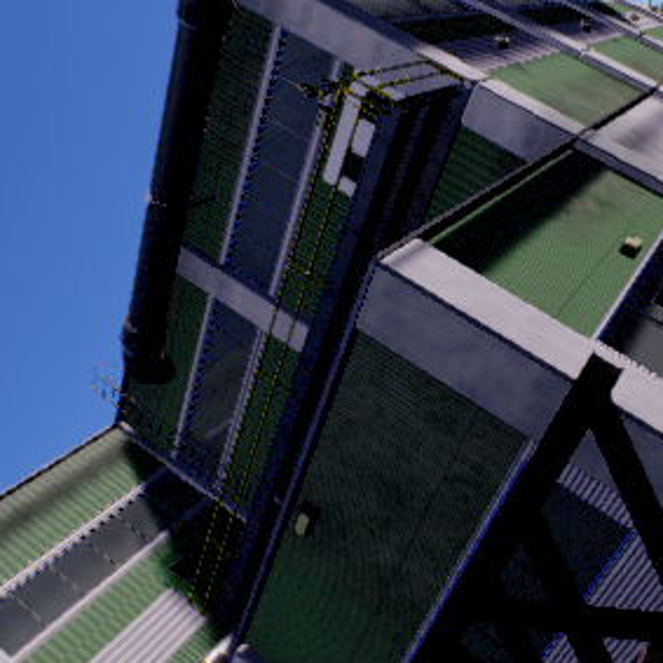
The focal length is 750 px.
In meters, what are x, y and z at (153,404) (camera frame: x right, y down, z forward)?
(-5.51, 2.22, 26.08)

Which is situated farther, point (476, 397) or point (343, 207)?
point (343, 207)

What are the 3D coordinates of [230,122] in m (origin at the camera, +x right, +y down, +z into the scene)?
(-2.44, -5.41, 19.61)

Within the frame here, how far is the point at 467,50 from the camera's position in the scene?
1788 centimetres

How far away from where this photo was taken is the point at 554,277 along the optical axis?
9896 millimetres

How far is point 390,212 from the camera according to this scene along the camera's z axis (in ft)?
52.0

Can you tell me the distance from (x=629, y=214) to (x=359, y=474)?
21.7ft

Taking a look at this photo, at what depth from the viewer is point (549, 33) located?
21.6 metres

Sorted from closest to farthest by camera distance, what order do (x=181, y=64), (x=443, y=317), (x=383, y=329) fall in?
(x=443, y=317) → (x=383, y=329) → (x=181, y=64)

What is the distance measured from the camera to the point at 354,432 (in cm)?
1013

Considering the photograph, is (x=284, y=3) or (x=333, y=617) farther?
(x=284, y=3)

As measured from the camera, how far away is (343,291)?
615 inches

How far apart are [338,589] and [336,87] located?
9214 mm

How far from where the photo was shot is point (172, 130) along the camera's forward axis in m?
18.6

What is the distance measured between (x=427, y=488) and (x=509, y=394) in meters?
2.15

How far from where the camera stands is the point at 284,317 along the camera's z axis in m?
21.0

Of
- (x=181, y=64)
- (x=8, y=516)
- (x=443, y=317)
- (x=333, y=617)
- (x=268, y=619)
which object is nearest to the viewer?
(x=443, y=317)

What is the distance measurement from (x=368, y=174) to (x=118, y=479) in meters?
15.8

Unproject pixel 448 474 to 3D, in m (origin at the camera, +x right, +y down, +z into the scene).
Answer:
(1.53, 1.77, 9.51)

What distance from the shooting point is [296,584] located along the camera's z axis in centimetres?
1212

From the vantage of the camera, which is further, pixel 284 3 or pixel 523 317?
pixel 284 3

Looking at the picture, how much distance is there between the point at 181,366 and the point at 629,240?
16476 millimetres

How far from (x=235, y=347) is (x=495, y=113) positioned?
11.2 metres
